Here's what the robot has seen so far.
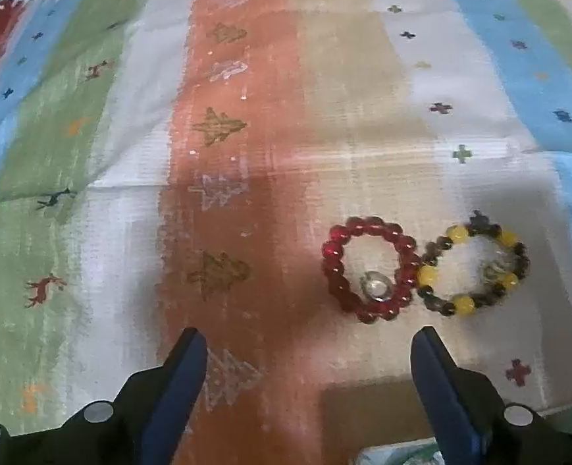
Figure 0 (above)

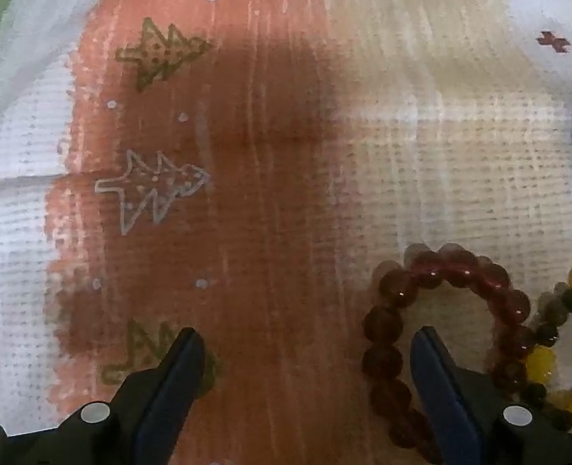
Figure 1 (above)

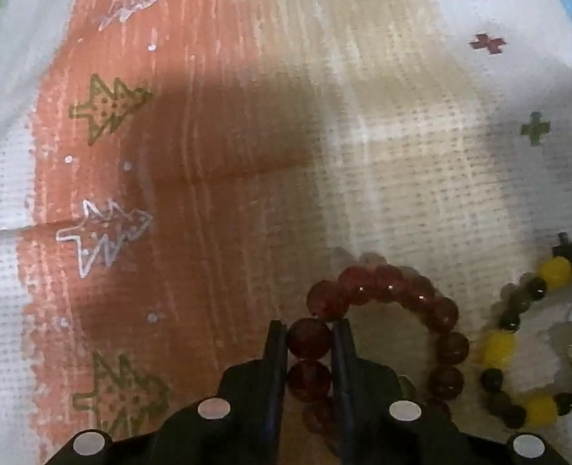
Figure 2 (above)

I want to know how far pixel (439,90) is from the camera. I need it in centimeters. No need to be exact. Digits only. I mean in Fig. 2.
16
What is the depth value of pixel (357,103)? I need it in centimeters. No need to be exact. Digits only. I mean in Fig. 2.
16
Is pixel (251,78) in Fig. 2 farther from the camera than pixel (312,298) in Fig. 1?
yep
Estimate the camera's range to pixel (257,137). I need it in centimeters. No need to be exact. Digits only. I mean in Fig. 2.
16
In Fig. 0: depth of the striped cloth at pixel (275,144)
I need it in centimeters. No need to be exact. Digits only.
31
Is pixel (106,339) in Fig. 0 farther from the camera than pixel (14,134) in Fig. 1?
yep
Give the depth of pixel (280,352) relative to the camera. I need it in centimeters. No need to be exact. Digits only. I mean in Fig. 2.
10
